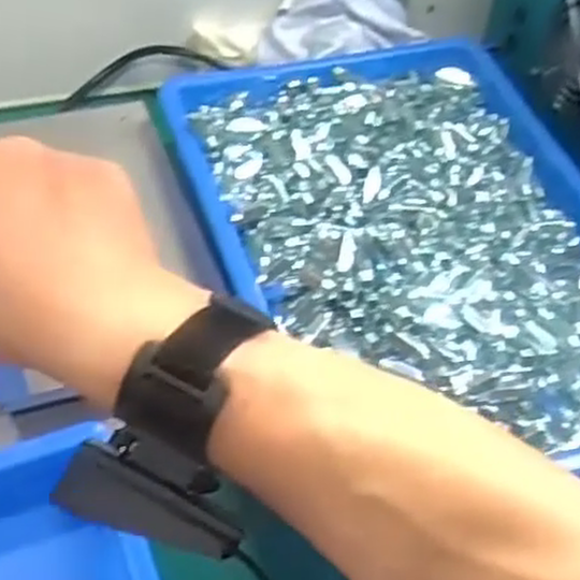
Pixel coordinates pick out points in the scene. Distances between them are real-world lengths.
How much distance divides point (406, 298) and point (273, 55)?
0.27m

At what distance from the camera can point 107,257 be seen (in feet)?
1.03

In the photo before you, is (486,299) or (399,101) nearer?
(486,299)

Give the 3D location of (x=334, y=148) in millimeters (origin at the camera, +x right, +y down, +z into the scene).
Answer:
(28, -87, 537)

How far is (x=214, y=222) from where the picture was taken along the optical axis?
51.0 cm

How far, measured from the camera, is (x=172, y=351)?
286 mm

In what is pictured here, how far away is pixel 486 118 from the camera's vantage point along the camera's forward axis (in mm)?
602

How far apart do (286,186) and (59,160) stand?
20.1 cm

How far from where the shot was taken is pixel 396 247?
1.614ft

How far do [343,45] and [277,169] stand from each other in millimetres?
173

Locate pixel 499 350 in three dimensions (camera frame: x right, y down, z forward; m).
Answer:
(0.120, 0.035, 0.478)

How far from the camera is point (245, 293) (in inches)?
18.69

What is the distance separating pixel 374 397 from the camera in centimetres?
29.0

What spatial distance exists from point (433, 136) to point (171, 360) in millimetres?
323

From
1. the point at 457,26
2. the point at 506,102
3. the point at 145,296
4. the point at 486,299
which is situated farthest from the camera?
the point at 457,26

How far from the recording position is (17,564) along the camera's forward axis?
1.341 ft

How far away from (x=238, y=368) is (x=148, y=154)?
341mm

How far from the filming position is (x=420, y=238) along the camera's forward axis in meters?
0.50

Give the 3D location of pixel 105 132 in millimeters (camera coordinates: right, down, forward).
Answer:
(-129, -109, 607)

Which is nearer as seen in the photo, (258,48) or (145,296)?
(145,296)

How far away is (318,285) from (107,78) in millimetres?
285

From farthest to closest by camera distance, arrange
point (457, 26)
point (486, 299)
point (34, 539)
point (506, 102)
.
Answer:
point (457, 26) > point (506, 102) > point (486, 299) > point (34, 539)

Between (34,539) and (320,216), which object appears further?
(320,216)
